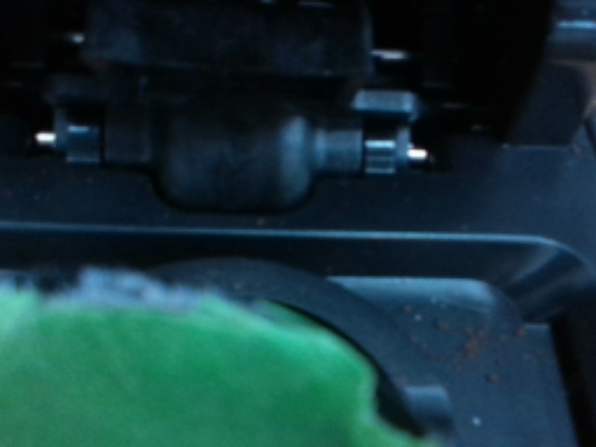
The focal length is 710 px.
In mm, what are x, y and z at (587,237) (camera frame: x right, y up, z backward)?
(42, -2, -103)

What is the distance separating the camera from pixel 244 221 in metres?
0.101

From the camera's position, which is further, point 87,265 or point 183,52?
point 87,265

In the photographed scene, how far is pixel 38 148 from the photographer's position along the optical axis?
4.28 inches

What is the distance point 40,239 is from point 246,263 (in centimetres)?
2.9

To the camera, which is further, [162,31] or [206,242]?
[206,242]

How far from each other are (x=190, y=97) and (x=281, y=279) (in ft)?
0.093

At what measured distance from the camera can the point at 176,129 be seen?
10.1 cm

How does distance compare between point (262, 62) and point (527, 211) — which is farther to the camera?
point (527, 211)

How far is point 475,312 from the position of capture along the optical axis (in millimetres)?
105

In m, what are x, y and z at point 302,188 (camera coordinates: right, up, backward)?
(0.001, 0.005, -0.105)

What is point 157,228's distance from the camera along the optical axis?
100 mm

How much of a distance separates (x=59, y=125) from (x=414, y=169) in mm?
53

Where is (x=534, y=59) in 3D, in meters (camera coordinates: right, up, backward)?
(0.034, 0.023, -0.101)

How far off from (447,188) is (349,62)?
0.113ft

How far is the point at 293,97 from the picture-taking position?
9.8cm

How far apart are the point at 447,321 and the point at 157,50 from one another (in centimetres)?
5.6

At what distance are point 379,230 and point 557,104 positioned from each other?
0.108 ft

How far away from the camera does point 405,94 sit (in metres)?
0.102

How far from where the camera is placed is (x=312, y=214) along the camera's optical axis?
103mm

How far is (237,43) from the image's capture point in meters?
0.080
